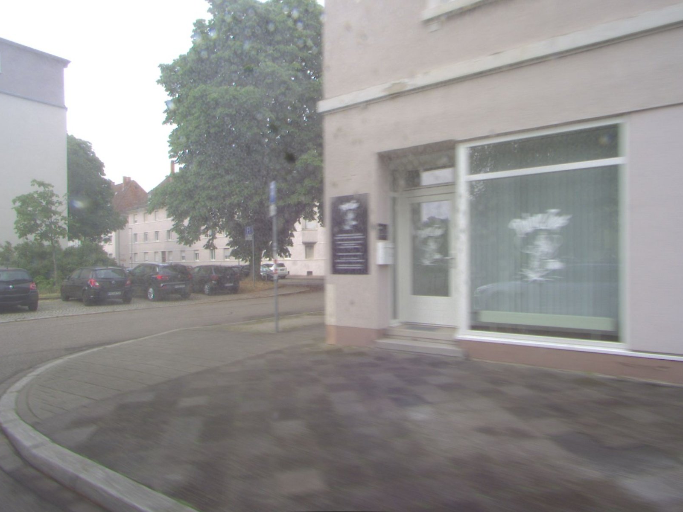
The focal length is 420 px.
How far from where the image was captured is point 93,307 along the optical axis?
15100mm

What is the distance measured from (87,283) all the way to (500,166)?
16.1 metres

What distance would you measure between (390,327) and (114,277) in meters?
13.9

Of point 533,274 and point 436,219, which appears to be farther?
point 436,219

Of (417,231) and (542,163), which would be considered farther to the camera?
(417,231)

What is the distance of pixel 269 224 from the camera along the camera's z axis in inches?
1025

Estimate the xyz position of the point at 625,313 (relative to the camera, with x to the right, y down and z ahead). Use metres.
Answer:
(3.47, 0.68, 5.15)

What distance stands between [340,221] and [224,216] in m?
20.5

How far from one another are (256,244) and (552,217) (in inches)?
853

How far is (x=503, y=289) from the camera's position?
19.5 feet

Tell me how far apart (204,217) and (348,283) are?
787 inches

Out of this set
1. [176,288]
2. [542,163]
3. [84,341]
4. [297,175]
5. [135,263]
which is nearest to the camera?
[542,163]

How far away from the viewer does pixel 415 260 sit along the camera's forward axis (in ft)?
25.1

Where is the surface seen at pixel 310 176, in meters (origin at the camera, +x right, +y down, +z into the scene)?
(-1.61, -3.96, 21.87)

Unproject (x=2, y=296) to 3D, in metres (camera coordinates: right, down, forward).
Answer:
(-10.91, 1.27, 13.39)

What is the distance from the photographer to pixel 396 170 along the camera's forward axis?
7.30 metres

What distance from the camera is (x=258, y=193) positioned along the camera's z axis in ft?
72.2

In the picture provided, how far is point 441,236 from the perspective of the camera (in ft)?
22.9

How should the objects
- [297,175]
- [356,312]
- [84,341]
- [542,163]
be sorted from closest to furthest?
[542,163]
[356,312]
[84,341]
[297,175]

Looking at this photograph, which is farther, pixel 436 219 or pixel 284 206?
pixel 284 206

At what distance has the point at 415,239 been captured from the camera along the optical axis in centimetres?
760

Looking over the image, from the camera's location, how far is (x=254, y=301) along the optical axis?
16663 mm

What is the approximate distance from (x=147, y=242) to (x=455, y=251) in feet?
222
